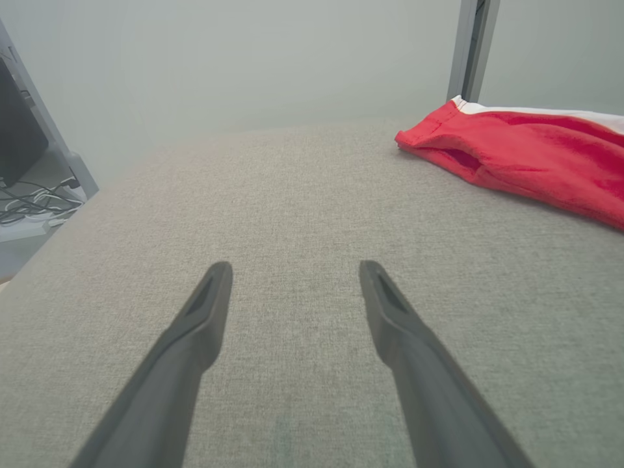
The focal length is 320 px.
1. is pixel x=543, y=442 behind the garment at x=568, y=156 depth-wise
No
2. Give me the depth of pixel x=387, y=295.
8.7 centimetres
3. Does pixel x=571, y=144 or pixel x=119, y=132 sit farther from the camera?
Pixel x=119, y=132
4. depth from camera for pixel x=216, y=255
23.5 centimetres
